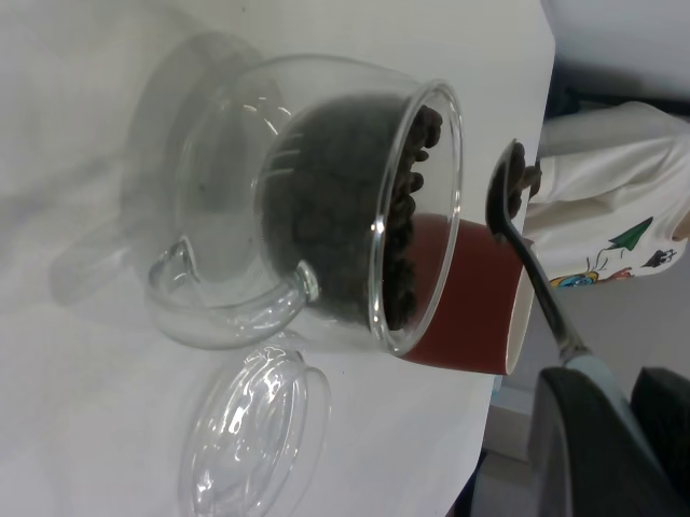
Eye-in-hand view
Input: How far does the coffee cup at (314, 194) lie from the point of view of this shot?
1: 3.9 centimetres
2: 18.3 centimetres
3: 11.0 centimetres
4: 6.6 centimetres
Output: 2
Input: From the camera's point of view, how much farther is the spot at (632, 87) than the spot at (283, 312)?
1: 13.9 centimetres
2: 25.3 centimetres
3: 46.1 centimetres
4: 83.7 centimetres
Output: 4
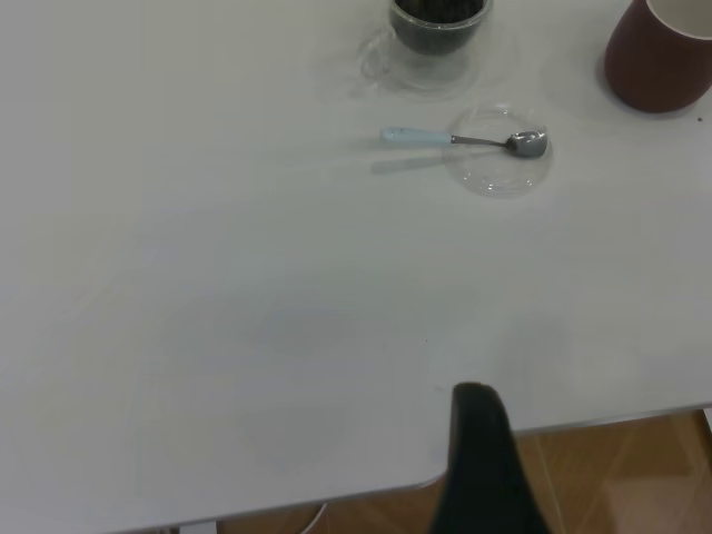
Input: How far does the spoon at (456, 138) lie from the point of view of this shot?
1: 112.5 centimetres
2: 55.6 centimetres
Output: 2
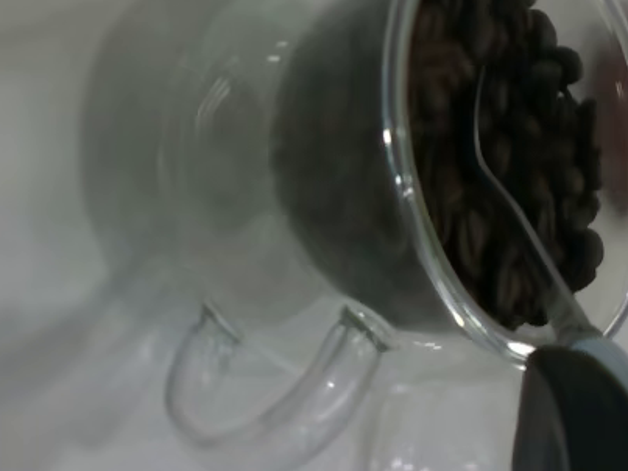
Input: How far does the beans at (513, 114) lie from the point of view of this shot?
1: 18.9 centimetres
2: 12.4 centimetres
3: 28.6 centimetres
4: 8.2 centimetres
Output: 1
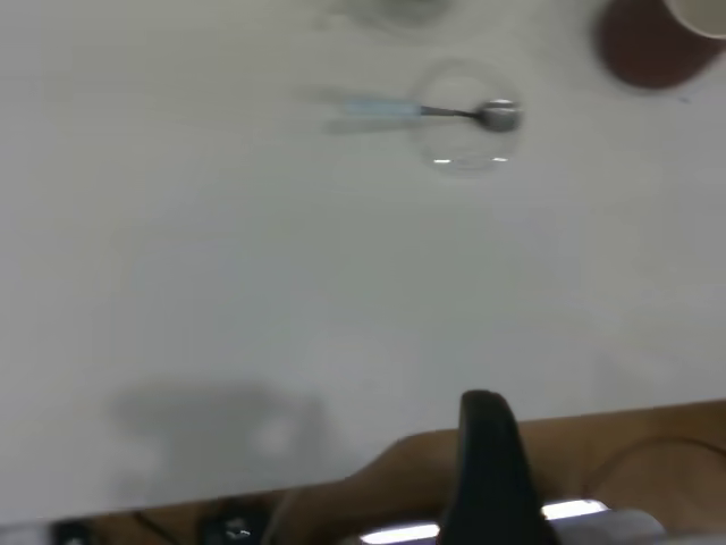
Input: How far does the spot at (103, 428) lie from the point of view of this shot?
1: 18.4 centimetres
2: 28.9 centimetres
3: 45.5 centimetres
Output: 3
